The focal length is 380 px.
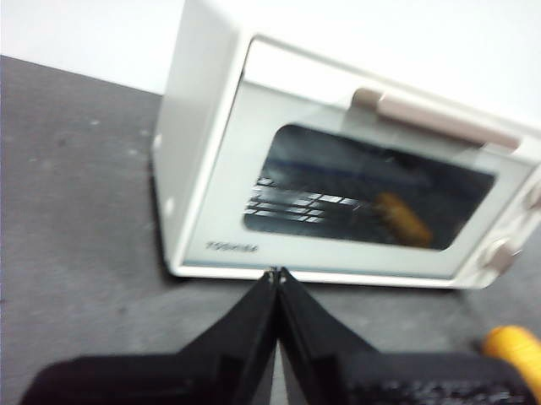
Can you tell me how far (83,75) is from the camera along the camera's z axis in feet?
2.124

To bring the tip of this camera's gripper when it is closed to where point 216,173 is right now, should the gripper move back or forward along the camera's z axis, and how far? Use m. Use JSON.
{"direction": "forward", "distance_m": 0.121}

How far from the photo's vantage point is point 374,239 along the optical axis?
335mm

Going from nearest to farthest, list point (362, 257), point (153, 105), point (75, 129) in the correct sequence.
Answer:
point (362, 257) < point (75, 129) < point (153, 105)

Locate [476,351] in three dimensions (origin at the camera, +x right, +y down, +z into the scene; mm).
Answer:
(195, 146, 378)

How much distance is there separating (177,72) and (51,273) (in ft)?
0.621

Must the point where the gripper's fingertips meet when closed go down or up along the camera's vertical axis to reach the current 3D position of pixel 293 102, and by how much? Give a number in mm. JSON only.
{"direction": "up", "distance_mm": 91}

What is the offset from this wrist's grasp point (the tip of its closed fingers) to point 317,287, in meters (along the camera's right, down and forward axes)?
(0.039, 0.053, 0.252)

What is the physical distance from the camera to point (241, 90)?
0.717 ft

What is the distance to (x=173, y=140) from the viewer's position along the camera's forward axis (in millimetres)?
317

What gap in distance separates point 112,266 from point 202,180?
11.9cm

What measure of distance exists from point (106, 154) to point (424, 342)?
39.6cm

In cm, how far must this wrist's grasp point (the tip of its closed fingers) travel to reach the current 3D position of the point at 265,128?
13.8

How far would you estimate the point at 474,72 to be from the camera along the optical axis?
895 mm

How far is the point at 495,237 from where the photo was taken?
0.387m

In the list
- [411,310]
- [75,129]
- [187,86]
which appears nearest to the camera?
[187,86]

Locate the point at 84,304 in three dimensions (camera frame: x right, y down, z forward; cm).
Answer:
(-13.1, 6.9, 26.4)

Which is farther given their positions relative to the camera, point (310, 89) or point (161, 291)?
point (161, 291)

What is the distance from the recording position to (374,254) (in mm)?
346

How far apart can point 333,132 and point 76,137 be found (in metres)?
0.344

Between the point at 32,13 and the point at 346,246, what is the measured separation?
0.596 meters

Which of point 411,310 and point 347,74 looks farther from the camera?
point 411,310

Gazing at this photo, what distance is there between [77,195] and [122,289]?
129mm

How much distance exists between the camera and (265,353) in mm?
97

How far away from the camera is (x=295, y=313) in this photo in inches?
3.76

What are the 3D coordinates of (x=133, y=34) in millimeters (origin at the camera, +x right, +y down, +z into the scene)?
(-237, -281, 640)

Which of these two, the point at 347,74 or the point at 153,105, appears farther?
the point at 153,105
